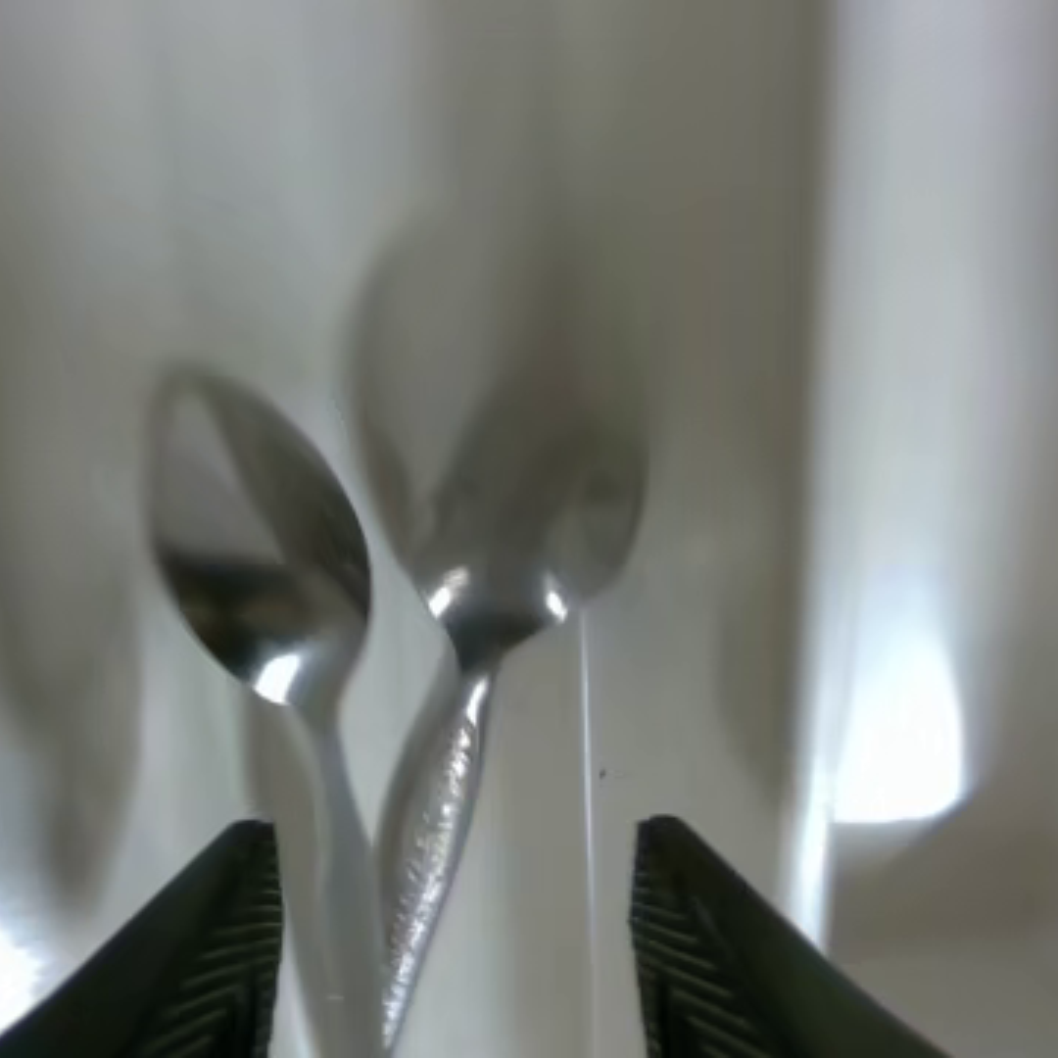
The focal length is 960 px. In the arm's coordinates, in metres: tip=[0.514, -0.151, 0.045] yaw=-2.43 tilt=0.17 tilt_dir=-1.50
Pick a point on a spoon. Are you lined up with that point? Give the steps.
Spoon: at (263, 556)
Going straight down, the gripper lands at: (427, 659)
Gap right in the image ≈ -0.023 m
Gap up in the image ≈ 0.017 m
Image right, in the arm's axes = (cos(yaw), sin(yaw)) = (cos(-2.43), sin(-2.43)) = (-0.757, -0.653)
Image up, in the arm's axes = (-sin(yaw), cos(yaw)) = (0.653, -0.757)
Move = gap right × image right + gap up × image up = -0.023 × (-0.757, -0.653) + 0.017 × (0.653, -0.757) = (0.029, 0.002) m
New position = tip + move = (0.514, -0.151) + (0.029, 0.002) = (0.543, -0.149) m
Length of the move = √(0.029² + 0.002²) = 0.029 m
Lined up (within 0.02 m)? 0.029 ≥ 0.02, so no
